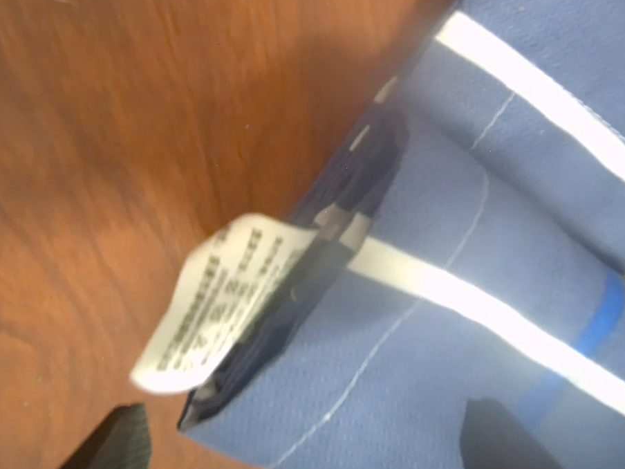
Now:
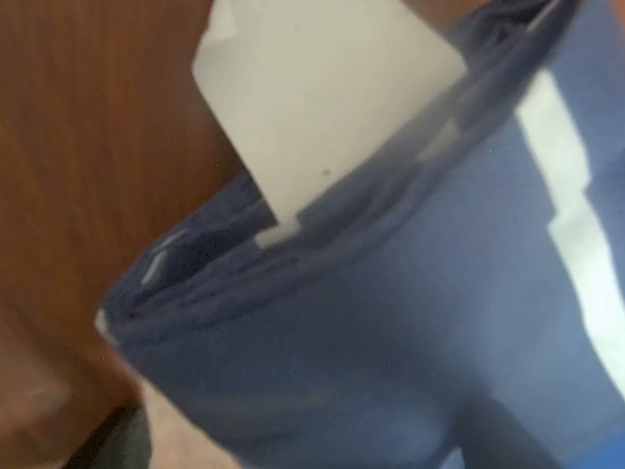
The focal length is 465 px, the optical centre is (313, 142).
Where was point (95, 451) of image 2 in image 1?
on the gripper
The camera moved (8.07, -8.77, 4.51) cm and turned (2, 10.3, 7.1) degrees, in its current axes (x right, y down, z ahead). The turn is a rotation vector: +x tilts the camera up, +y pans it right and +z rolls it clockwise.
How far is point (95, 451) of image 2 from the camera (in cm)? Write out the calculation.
Match in image 1: it moves with the camera, so can't triangulate
Estimated depth ≈ 7.2 cm
